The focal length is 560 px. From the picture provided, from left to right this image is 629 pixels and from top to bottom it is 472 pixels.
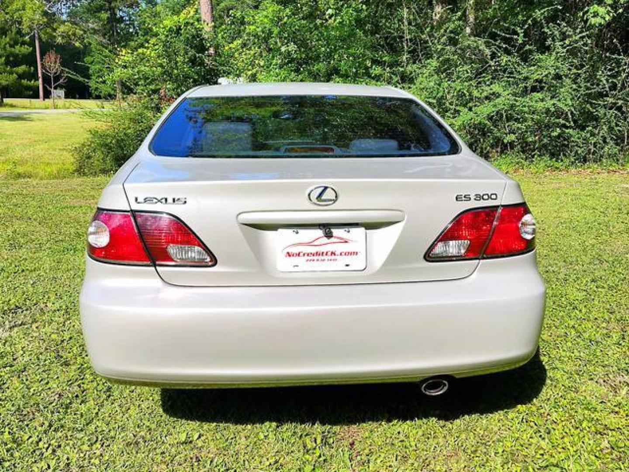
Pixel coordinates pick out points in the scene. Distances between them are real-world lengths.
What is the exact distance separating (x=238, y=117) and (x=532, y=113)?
893 cm

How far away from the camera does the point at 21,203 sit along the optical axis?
7.41m

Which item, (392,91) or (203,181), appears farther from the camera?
(392,91)

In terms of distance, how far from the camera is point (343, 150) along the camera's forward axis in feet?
7.97

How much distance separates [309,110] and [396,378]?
145 cm

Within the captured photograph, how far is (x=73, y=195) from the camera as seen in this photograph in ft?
26.9

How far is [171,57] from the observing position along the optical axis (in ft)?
34.6

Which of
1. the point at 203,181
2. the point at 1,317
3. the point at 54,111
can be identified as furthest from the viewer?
the point at 54,111

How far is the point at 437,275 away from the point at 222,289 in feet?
2.51

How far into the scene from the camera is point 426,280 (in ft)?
6.63

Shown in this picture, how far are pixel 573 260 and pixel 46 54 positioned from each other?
53.8 m

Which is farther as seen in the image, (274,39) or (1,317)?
(274,39)

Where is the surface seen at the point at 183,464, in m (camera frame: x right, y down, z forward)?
(-0.51, 0.88, 2.18)

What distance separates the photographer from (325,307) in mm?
1922

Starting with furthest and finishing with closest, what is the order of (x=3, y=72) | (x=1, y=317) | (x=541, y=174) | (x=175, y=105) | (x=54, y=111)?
(x=3, y=72), (x=54, y=111), (x=541, y=174), (x=1, y=317), (x=175, y=105)

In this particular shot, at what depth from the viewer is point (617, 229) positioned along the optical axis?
5754 mm

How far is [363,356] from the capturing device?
1973 mm

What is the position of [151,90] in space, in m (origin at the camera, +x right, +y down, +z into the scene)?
(-3.10, -2.76, 10.75)

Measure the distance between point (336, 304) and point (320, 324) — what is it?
9 centimetres

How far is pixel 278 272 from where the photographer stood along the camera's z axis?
1.96 m

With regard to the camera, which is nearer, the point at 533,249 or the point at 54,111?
the point at 533,249

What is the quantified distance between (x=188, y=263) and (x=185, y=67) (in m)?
9.43

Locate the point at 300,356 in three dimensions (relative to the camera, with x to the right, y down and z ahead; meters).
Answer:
(-0.05, 0.42, 1.95)
